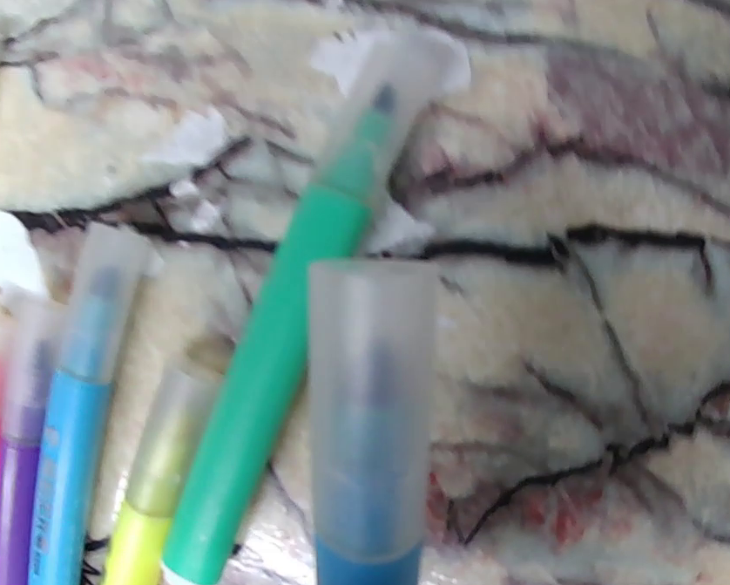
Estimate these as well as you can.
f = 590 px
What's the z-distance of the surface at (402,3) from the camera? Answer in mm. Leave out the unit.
129

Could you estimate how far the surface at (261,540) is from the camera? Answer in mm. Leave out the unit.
132

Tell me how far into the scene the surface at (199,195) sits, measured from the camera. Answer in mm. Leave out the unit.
133

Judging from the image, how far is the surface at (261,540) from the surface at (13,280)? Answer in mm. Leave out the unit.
96

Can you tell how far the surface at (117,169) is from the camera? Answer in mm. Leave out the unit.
135

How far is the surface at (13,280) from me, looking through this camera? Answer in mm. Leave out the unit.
139

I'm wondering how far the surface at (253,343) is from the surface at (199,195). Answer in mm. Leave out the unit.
40

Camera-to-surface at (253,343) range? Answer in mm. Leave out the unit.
119

